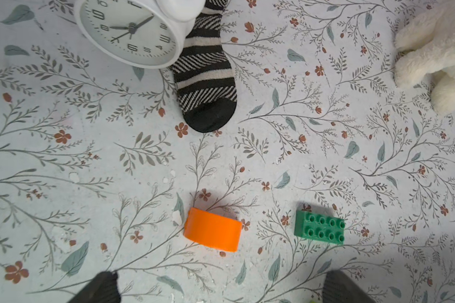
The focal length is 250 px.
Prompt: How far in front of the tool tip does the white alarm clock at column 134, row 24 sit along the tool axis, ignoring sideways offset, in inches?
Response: approximately 8.0 in

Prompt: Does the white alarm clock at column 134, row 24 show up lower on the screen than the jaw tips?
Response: no

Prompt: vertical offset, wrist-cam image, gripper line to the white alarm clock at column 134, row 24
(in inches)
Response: 2.9 in up

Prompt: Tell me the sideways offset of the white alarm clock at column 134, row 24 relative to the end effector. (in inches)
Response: 3.5 in to the left

